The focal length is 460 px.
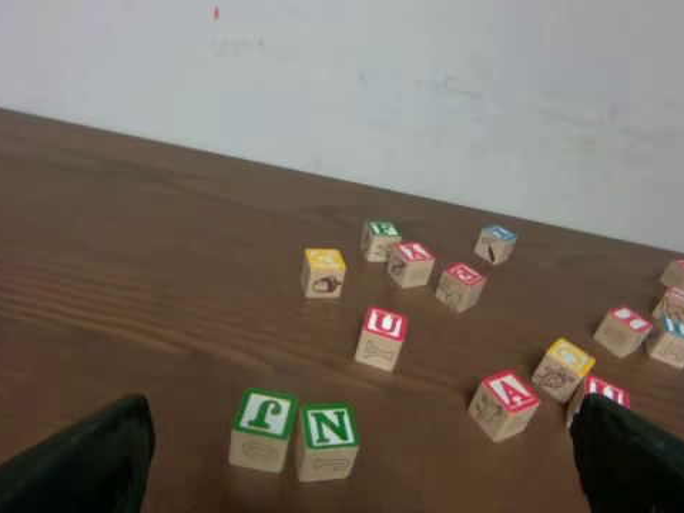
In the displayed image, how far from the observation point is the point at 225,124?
58.0 centimetres

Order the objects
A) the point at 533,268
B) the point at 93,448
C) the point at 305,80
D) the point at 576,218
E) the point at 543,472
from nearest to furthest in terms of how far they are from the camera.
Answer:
the point at 93,448 < the point at 543,472 < the point at 533,268 < the point at 305,80 < the point at 576,218

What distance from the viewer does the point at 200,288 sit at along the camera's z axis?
37.5cm

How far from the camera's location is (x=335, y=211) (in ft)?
1.738

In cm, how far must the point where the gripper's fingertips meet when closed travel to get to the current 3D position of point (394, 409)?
22.5

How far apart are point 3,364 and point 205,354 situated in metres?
0.117

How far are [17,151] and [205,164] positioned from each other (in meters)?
0.196

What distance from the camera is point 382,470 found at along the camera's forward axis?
268 millimetres

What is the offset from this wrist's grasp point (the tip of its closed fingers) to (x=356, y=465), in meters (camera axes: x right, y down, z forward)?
(0.006, 0.088, 0.173)

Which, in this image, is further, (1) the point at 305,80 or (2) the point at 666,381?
(1) the point at 305,80

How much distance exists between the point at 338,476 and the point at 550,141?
1.555ft

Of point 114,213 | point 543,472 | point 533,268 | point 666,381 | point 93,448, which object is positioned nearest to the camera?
point 93,448

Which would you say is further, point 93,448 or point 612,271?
point 612,271

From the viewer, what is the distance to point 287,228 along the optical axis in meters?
0.480

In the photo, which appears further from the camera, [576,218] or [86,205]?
[576,218]

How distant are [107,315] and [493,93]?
0.460 meters

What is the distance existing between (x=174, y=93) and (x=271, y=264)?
0.286 metres

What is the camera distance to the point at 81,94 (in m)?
0.577

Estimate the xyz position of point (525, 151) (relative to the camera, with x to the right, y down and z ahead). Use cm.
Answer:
(22.8, -13.0, 56.5)

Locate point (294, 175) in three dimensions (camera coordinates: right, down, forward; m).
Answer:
(-0.059, -0.101, 0.587)

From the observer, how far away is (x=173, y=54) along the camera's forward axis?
1.777 feet

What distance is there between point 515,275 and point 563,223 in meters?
0.186

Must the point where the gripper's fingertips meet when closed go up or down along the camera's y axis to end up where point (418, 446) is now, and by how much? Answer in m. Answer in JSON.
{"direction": "down", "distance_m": 0.085}

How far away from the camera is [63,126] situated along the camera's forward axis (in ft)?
1.930

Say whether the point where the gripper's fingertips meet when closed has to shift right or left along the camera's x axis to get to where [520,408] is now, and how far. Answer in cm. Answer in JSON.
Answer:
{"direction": "right", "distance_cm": 10.9}

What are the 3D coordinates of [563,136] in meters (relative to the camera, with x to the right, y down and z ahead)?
(0.270, -0.147, 0.551)

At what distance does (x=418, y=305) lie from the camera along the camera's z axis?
407mm
